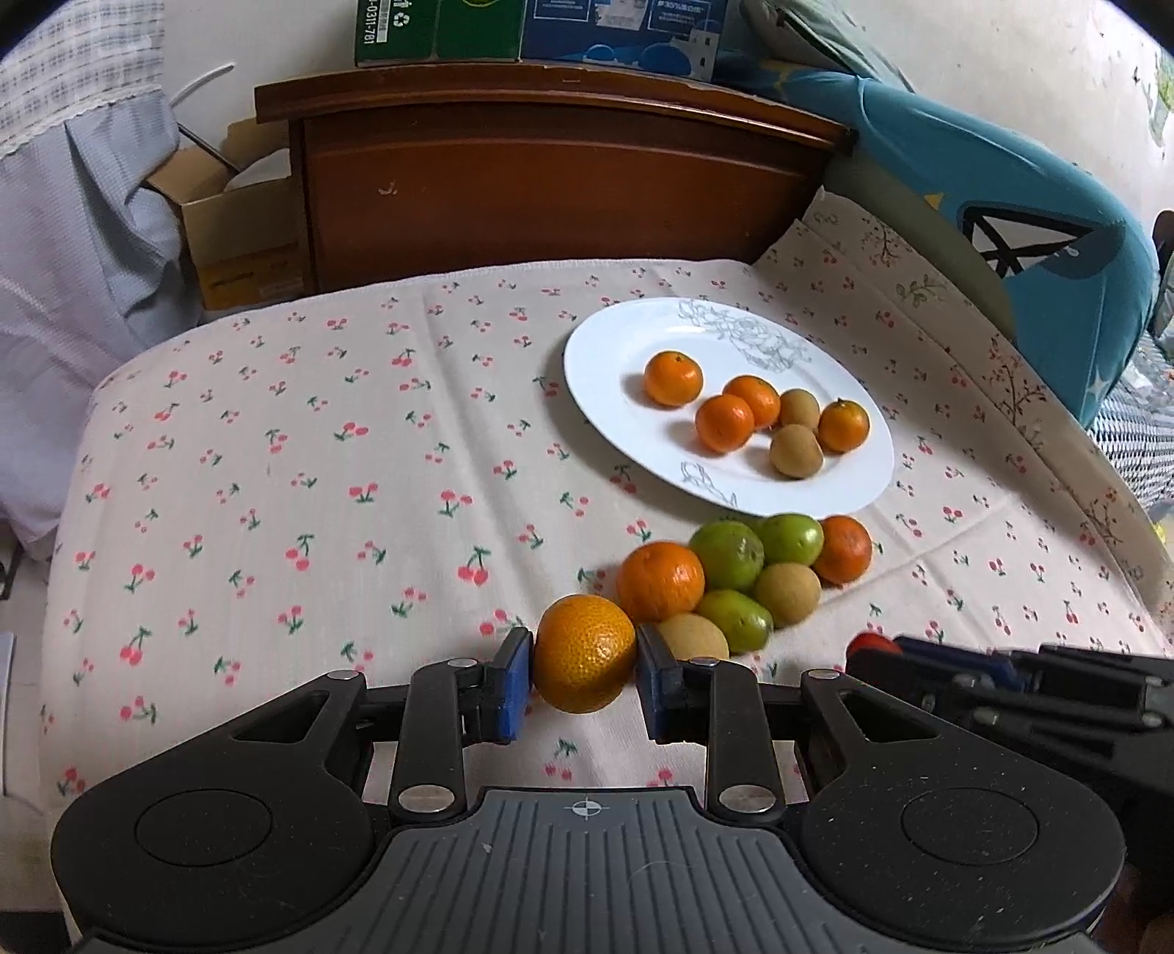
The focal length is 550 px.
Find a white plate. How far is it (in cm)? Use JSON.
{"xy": [609, 349], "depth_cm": 31.7}
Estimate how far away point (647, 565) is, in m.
0.200
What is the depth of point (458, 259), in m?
0.398
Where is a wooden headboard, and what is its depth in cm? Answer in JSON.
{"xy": [430, 166], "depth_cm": 33.1}
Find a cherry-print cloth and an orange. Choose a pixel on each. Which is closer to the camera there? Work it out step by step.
Cherry-print cloth: pixel (373, 478), depth ≈ 24.0 cm
Orange: pixel (585, 647), depth ≈ 13.7 cm
Comparison: 13.7 < 24.0
Closer: orange
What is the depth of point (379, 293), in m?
0.347
